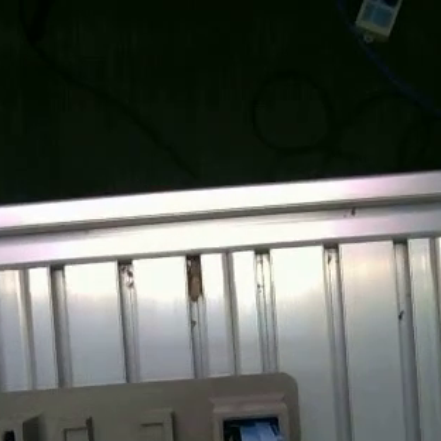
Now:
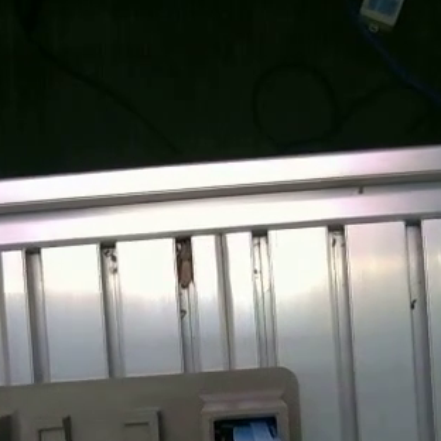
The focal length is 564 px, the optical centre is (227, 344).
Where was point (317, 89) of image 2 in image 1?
[314, 99]
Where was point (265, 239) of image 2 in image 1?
[266, 257]
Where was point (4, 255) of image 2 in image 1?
[31, 271]
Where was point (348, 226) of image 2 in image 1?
[342, 245]
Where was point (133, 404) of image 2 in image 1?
[149, 407]
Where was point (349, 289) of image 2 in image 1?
[343, 301]
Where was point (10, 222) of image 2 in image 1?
[36, 241]
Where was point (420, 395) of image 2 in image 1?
[407, 396]
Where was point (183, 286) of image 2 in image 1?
[193, 299]
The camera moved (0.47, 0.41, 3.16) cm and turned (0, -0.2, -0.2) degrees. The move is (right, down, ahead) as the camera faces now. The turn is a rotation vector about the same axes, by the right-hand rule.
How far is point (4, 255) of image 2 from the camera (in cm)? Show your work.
Match in image 1: (31, 271)
Lens distortion: small
Corrected for the turn = (31, 271) rotated by (0, 0.2, 0.2) degrees = (33, 270)
Parallax in x = 33 - 4 = 29 px
Pixels from centre = 33 - 227 = -194 px
Depth = (focal length · move right - pixels from centre · move ahead) / parallax = (564 · 0.47 - (-194) · 3.16) / 29 = (265.08 - (-613.04)) / 29 = 878.12 / 29 = 30.3 cm
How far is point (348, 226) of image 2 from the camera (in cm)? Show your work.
Match in image 1: (342, 245)
Lens distortion: small
Corrected for the turn = (342, 245) rotated by (0, 0.2, 0.2) degrees = (344, 245)
Parallax in y = 245 - 226 = 19 px
Pixels from centre = 245 - 344 = -99 px
Depth = (focal length · move down - pixels from centre · move ahead) / parallax = (564 · 0.41 - (-99) · 3.16) / 19 = (231.24 - (-312.84)) / 19 = 544.08 / 19 = 28.6 cm
